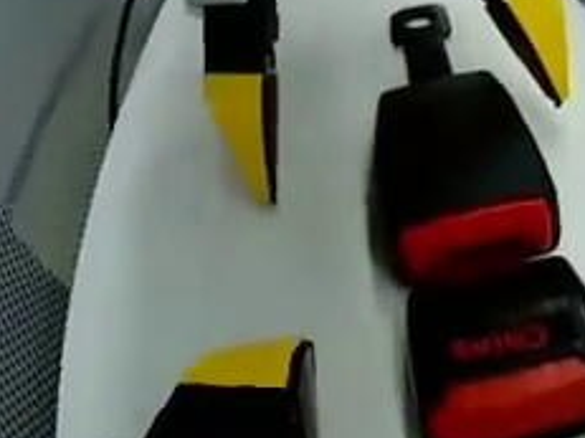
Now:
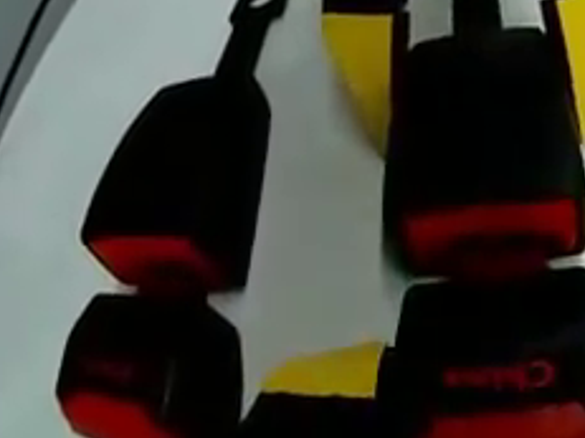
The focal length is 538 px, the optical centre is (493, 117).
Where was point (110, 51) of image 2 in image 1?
hidden
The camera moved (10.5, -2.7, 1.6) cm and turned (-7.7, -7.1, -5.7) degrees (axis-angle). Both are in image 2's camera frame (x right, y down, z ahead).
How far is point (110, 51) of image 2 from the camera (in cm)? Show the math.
Same point in image 1: hidden, so can't triangulate
Depth by eye ≈ 23.1 cm
